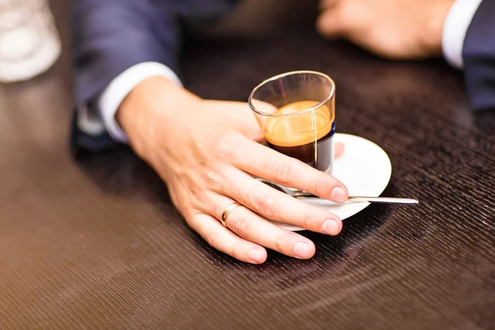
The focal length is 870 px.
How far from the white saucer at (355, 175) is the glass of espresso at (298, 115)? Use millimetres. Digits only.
71
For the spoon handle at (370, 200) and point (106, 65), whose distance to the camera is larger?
point (106, 65)
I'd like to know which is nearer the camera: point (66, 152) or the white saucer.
white saucer
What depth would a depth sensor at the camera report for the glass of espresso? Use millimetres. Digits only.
586
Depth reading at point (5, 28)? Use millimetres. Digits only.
885
